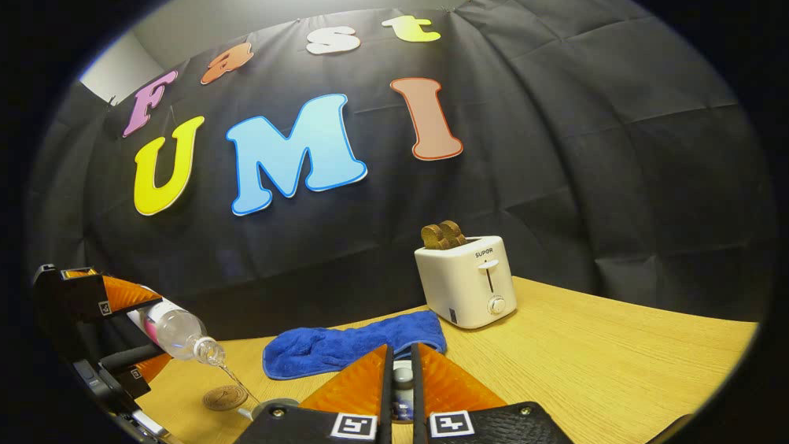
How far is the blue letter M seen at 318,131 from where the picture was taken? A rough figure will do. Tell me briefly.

64 cm from the camera.

